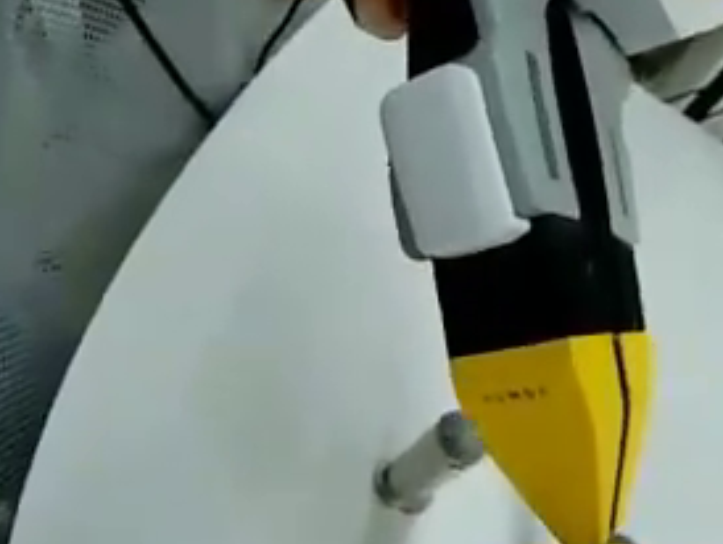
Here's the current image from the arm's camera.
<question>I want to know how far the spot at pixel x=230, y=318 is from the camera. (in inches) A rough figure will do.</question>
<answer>10 in</answer>
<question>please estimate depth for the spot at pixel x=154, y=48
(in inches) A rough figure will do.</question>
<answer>11 in</answer>
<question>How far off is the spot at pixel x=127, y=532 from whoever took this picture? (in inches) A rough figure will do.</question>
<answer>7 in</answer>
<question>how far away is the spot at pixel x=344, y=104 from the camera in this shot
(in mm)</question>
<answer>353 mm</answer>
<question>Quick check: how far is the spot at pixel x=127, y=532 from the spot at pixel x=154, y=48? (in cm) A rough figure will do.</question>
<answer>23 cm</answer>
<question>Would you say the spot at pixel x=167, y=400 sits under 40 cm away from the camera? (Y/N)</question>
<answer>Y</answer>
